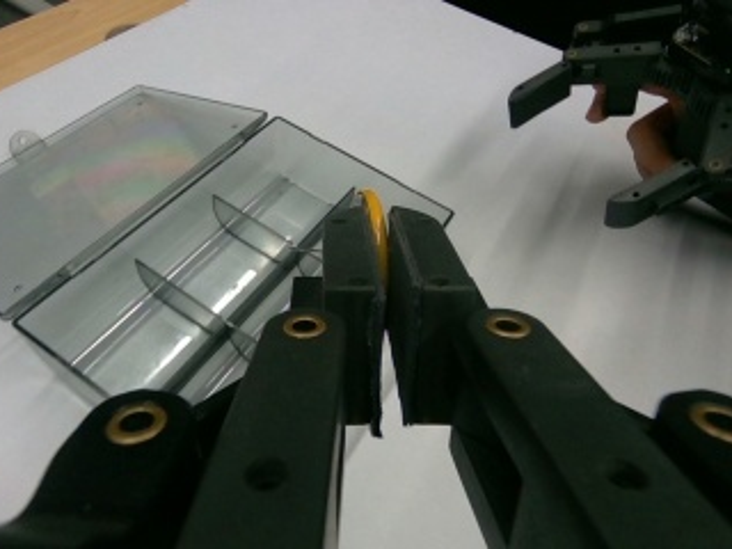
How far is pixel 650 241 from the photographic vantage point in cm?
35.8

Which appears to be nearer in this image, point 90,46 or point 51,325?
point 51,325

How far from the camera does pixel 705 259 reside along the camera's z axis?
0.356 metres

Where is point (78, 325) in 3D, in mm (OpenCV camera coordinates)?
(-146, 26, 245)

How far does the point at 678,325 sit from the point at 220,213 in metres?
0.288

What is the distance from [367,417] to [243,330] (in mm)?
183

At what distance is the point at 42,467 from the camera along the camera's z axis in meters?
0.206

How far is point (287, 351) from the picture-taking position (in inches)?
2.80

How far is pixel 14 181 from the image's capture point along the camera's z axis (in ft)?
0.952

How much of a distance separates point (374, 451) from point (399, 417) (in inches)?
0.87

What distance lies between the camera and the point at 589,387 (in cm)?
6.5

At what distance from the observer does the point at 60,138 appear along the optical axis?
317 millimetres

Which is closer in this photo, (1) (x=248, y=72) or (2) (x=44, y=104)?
(2) (x=44, y=104)

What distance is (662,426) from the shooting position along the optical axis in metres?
0.063

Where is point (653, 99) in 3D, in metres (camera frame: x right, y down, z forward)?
(0.270, -0.165, 0.480)

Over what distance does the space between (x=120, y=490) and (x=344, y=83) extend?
39.8 centimetres

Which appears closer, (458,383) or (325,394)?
(325,394)
